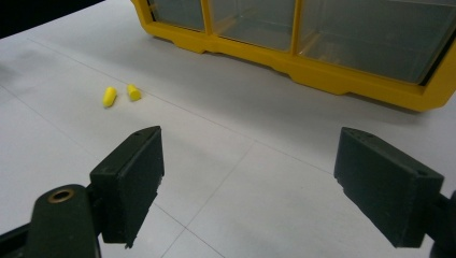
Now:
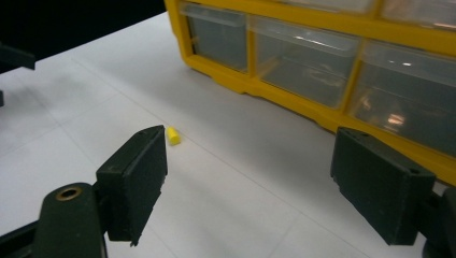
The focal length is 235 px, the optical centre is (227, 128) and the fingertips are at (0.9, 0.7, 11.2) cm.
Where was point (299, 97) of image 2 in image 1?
[255, 47]
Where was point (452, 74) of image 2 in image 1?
out of view
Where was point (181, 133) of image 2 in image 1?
[142, 91]
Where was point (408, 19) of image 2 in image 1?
out of view
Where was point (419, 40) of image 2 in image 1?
out of view
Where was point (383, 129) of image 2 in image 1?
[332, 63]
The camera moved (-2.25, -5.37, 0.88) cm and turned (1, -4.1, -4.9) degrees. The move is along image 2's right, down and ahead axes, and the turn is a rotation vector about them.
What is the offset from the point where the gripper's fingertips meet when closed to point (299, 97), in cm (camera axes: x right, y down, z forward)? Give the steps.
Match in image 1: (255, 47)
Lens distortion: small
Without the rotation = (255, 47) rotated by (-1, 4.1, 4.9) degrees = (279, 54)
Disparity in y = 54 - 97 = -43 px
Pixels from centre = 54 - 128 = -74 px
Depth = (focal length · move down - pixels from centre · move ahead) / disparity = (235 · (-5.37) - (-74) · 0.88) / (-43) = (-1261.95 - (-65.12)) / (-43) = -1196.83 / (-43) = 27.8 cm
Right of the camera = (x - centre x) · depth / focal length = (299 - 227) · 27.8 / 235 = 8.5 cm
Down from the camera = (y - centre y) · depth / focal length = (97 - 128) · 27.8 / 235 = -3.7 cm
Offset = (right, down, depth) - fingertips = (8.5, -3.7, 27.8) - (0.9, 0.7, 11.2) = (7.6, -4.4, 16.6) cm
Would closing now pinch that exact spot? no
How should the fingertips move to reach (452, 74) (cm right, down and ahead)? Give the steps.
Match in image 1: out of view, so can't triangulate
Estimated depth ≈ 16.4 cm
Right of the camera = (x - centre x) · depth / focal length = (452 - 227) · 16.4 / 235 = 15.7 cm
Down from the camera = (y - centre y) · depth / focal length = (74 - 128) · 16.4 / 235 = -3.8 cm
Offset = (right, down, depth) - fingertips = (15.7, -3.8, 16.4) - (0.9, 0.7, 11.2) = (14.8, -4.5, 5.2) cm
Would closing now pinch that exact spot? no
